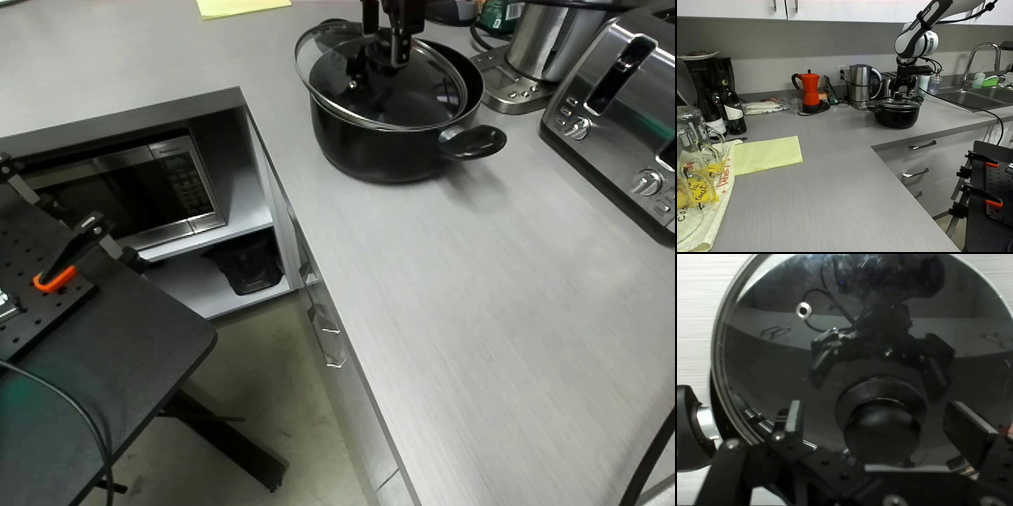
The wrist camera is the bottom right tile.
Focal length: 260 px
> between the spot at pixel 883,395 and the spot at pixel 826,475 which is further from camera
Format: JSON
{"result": "spot at pixel 883,395"}
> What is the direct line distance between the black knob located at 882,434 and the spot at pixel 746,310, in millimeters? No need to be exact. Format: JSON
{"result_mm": 113}
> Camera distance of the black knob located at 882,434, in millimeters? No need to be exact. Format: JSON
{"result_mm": 146}
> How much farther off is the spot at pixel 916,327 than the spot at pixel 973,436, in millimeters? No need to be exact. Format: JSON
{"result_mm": 21}
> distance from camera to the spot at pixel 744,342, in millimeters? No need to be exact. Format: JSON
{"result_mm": 167}
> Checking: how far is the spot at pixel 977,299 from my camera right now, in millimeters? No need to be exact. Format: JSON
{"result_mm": 160}
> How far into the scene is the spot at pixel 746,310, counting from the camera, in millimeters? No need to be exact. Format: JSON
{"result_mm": 158}
